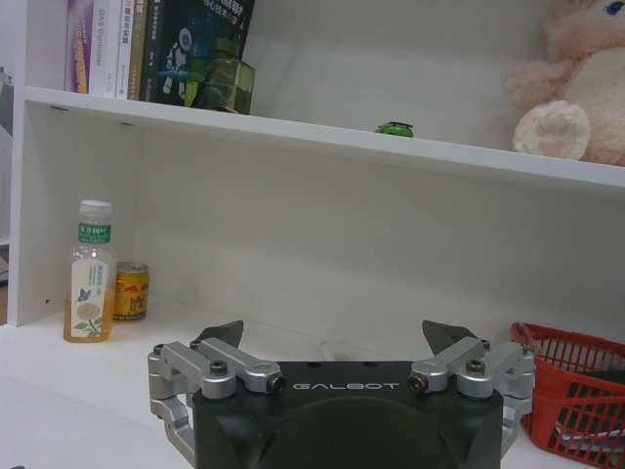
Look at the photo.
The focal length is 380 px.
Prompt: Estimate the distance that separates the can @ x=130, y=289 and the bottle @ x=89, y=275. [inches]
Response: Between the can @ x=130, y=289 and the bottle @ x=89, y=275, the distance is 3.7 inches.

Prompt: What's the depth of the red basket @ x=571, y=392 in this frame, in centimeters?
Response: The camera sees the red basket @ x=571, y=392 at a depth of 44.5 centimeters.

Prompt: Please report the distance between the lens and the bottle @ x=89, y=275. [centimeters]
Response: The distance from the camera to the bottle @ x=89, y=275 is 53.4 centimeters.

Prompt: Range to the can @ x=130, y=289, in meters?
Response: Measured from the camera, the can @ x=130, y=289 is 0.622 meters away.

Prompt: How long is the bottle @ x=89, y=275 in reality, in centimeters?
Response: The object referred to as the bottle @ x=89, y=275 is roughly 20.5 centimeters long.

